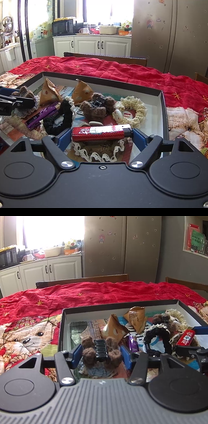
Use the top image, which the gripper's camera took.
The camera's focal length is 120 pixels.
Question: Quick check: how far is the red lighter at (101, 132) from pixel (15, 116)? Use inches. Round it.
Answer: 8 in

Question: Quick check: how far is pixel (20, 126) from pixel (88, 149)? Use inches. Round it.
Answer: 6 in

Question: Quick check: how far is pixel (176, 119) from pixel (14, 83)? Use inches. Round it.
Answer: 20 in

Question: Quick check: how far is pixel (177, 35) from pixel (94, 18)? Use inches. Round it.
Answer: 60 in

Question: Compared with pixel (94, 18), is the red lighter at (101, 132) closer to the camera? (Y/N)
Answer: Y

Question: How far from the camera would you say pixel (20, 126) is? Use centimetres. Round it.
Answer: 18 cm

